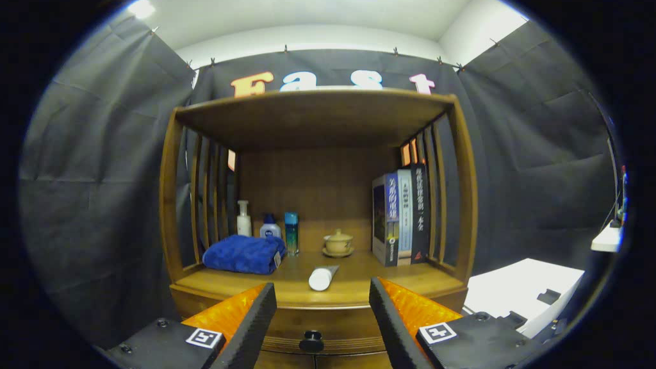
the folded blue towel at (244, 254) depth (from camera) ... 40.6 centimetres
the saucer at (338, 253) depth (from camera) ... 53.7 centimetres
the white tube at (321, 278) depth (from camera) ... 32.4 centimetres
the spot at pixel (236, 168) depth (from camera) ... 66.0 centimetres
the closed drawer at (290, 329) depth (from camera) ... 25.1 centimetres
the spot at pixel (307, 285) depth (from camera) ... 34.2 centimetres
